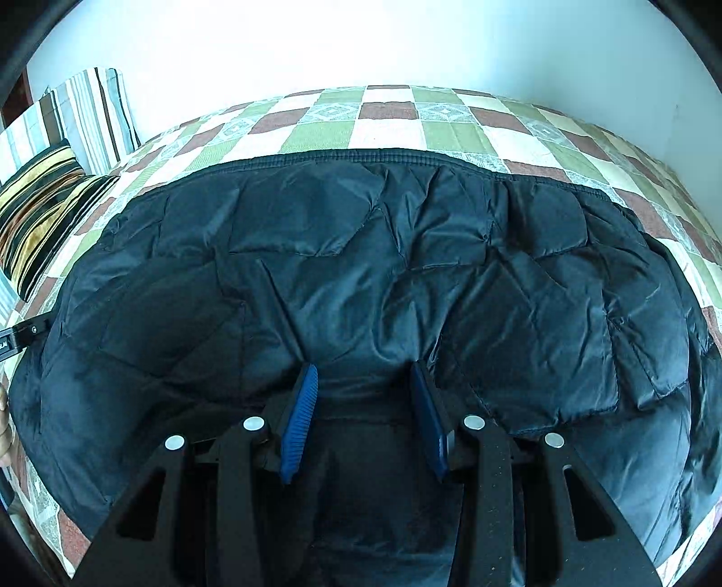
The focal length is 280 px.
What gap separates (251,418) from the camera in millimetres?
75

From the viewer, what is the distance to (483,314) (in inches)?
5.09

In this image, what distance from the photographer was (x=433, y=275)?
14.1cm

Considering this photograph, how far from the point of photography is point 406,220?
159 millimetres

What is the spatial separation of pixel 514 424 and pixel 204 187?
0.268 meters

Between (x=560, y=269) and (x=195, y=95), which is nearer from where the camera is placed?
(x=560, y=269)

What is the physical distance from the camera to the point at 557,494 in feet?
0.134

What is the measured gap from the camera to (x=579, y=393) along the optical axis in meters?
0.099

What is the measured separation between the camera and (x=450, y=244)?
152 mm

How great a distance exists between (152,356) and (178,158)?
1.420 ft

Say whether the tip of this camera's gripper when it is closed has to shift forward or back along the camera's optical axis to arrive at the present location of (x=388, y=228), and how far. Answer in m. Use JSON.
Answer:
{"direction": "forward", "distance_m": 0.027}

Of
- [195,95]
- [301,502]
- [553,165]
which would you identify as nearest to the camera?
[301,502]

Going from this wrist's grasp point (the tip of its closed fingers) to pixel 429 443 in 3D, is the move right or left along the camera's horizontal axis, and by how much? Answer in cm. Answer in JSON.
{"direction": "right", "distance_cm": 2.0}

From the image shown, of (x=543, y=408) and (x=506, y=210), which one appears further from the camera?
(x=506, y=210)

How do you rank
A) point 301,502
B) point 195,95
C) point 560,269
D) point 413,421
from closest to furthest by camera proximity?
point 301,502 < point 413,421 < point 560,269 < point 195,95

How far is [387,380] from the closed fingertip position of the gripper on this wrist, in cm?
1.1

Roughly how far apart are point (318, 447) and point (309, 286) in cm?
7.8

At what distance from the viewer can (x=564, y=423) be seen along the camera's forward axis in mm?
97

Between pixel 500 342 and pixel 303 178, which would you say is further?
pixel 303 178

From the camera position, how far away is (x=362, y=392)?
0.121 metres

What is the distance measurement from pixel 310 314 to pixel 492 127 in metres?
0.395

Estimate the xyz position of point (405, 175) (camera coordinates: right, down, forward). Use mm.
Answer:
(27, -86, 173)

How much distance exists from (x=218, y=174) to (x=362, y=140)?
6.96 inches

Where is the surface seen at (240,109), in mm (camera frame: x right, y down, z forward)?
(-294, -451, 479)

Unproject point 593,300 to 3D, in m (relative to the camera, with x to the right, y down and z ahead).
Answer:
(0.129, 0.000, 0.116)

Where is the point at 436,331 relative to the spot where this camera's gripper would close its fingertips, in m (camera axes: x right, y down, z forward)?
(0.033, -0.022, 0.000)

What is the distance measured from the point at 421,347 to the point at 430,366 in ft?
0.035
